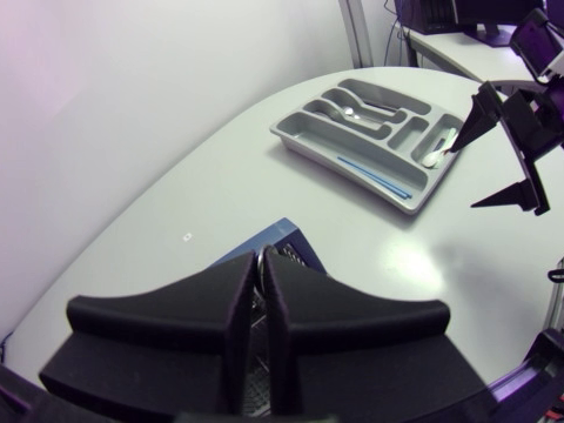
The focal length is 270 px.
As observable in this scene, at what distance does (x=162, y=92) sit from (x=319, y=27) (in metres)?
0.689

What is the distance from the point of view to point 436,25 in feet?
2.705

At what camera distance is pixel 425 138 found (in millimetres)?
440

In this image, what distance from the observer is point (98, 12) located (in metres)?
0.373

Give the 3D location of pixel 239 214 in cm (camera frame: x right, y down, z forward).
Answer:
(-8.2, 0.6, 50.5)

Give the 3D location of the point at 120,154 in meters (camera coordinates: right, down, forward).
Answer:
(-0.413, -0.142, 0.582)

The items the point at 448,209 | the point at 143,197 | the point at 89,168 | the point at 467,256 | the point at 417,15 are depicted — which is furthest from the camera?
the point at 417,15

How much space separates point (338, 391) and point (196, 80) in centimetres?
76.9

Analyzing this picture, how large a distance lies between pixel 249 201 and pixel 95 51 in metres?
0.513

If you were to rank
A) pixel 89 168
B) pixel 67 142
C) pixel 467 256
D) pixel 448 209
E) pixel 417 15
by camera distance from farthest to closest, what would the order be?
pixel 417 15, pixel 89 168, pixel 67 142, pixel 448 209, pixel 467 256

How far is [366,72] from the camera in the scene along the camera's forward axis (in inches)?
29.26

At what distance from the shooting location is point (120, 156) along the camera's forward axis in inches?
22.98

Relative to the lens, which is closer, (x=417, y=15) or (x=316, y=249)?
(x=316, y=249)

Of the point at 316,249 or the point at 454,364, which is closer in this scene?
the point at 454,364

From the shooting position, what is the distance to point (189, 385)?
0.106 feet

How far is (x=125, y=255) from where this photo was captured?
522mm

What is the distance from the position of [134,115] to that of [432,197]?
685 millimetres

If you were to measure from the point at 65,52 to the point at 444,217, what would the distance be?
0.827m

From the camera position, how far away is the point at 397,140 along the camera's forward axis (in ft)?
1.528

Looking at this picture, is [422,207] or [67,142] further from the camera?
[67,142]

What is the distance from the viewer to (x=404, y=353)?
4.1cm

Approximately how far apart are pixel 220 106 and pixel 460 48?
3.124ft

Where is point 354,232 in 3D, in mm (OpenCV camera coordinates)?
(113, 33, 407)
